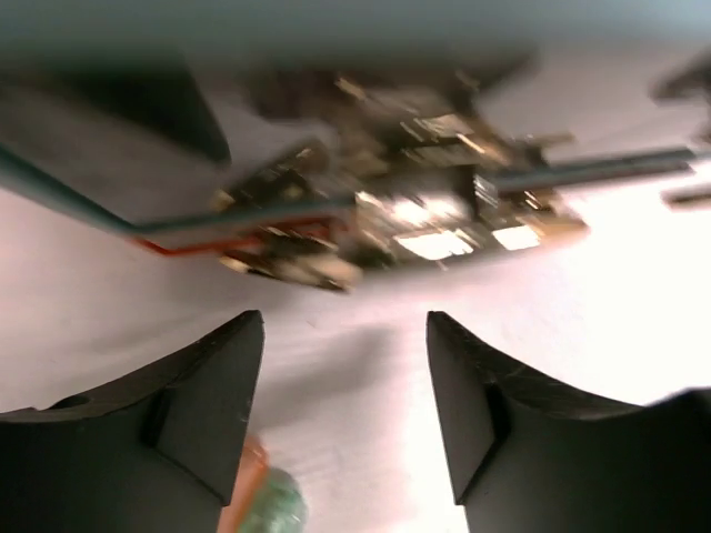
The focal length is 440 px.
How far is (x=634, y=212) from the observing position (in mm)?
222

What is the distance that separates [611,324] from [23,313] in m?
0.247

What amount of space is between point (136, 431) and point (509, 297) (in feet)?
0.546

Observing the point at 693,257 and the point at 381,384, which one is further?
the point at 693,257

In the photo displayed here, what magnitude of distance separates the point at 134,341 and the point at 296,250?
0.240 ft

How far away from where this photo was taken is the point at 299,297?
16.7 centimetres

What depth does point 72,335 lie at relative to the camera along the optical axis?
143 mm

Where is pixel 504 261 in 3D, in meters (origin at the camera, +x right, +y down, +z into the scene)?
(0.066, -0.005, 0.196)

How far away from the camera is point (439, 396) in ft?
0.410

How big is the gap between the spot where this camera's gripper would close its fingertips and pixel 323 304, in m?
0.022

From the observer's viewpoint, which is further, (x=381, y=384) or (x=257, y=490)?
(x=381, y=384)

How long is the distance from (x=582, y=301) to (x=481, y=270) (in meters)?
0.059

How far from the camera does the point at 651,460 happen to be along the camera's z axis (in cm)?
3.9

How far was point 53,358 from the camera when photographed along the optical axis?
0.463 ft

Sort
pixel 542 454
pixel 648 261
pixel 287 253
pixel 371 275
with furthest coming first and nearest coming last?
pixel 648 261 → pixel 371 275 → pixel 287 253 → pixel 542 454

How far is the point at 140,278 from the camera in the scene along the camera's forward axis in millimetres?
150

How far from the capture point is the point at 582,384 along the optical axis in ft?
0.685

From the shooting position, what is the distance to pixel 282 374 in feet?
0.539

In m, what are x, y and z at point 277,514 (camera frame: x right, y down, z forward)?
(-0.029, 0.085, 0.152)

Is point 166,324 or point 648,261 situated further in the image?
point 648,261

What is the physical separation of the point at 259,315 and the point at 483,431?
88mm

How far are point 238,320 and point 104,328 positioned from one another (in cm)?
5.1

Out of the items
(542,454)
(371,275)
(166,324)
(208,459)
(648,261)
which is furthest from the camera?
(648,261)

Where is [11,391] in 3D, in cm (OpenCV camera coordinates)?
(-11.1, 3.8, 13.7)

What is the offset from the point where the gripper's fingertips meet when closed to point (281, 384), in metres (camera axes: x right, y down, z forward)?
(-0.023, 0.026, 0.015)

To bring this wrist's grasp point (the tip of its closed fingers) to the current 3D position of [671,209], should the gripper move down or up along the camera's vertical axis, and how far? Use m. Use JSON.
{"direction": "up", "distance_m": 0.050}

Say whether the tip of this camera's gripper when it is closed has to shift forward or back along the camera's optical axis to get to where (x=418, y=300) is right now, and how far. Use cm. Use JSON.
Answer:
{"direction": "forward", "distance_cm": 3.3}
